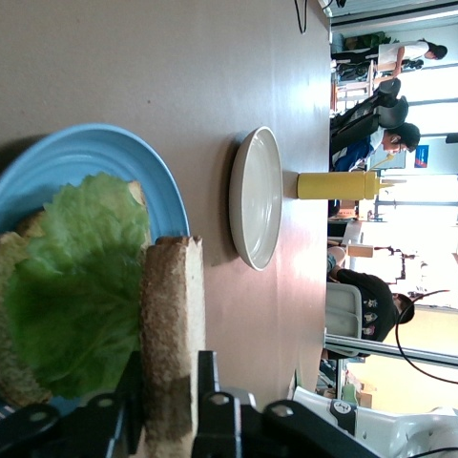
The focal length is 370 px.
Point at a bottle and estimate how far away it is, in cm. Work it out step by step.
Location: (324, 185)
Opposite edges: (343, 171), (344, 198)
Size in the image = √((344 − 343)² + (198 − 171)²) = 27 px
Actual size ≈ 5.9 cm
Depth = focal length × actual size ÷ size in the image = 370 × 5.9 ÷ 27 = 80.9 cm
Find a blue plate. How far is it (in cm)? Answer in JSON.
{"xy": [78, 152], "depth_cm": 21.9}
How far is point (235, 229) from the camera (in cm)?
45.8
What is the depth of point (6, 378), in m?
0.166
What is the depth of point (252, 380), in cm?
61.1
